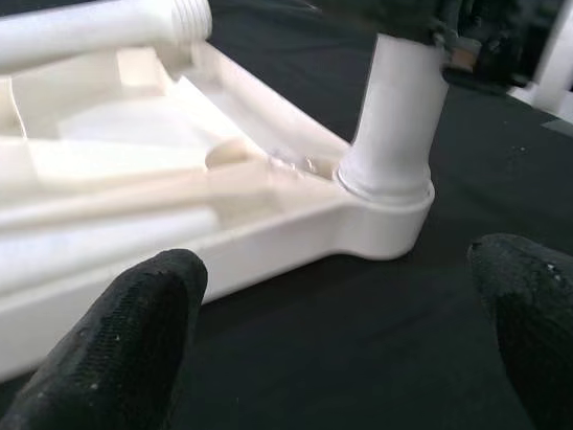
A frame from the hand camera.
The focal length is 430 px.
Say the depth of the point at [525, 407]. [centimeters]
Maybe 7.3 cm.

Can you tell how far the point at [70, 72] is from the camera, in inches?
I'd say 12.6 in.

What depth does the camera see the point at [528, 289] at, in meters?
0.074 m or so.

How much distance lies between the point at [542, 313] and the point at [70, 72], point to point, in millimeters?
roughly 343 mm

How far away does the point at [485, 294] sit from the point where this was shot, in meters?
The depth is 0.087 m.

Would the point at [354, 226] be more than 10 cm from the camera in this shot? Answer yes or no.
yes

